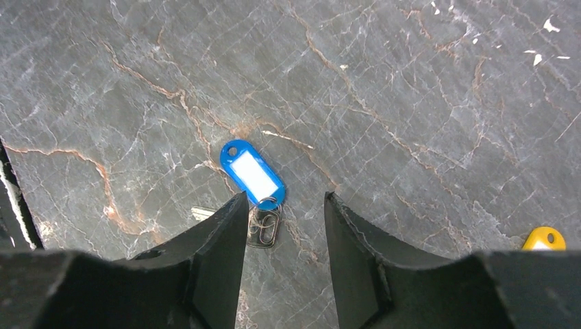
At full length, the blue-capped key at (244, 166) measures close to two inches.
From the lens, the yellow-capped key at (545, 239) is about seven inches away.
